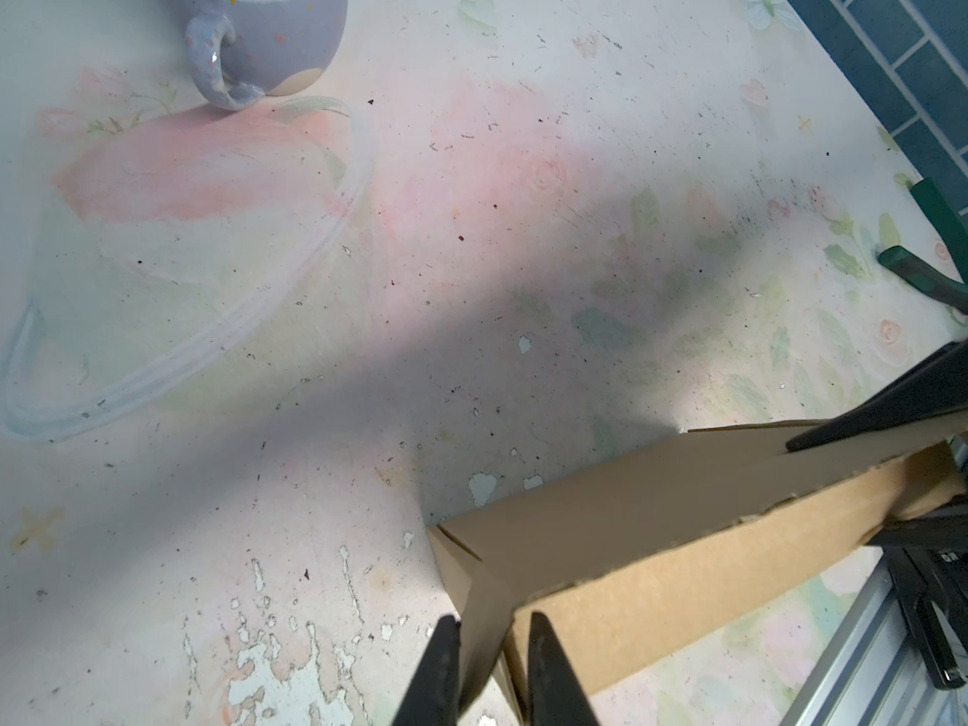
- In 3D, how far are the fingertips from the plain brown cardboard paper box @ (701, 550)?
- 7.3 centimetres.
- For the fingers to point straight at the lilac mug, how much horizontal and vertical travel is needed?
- Left by 12.9 centimetres, up by 15.2 centimetres.
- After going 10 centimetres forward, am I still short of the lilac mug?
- Yes.
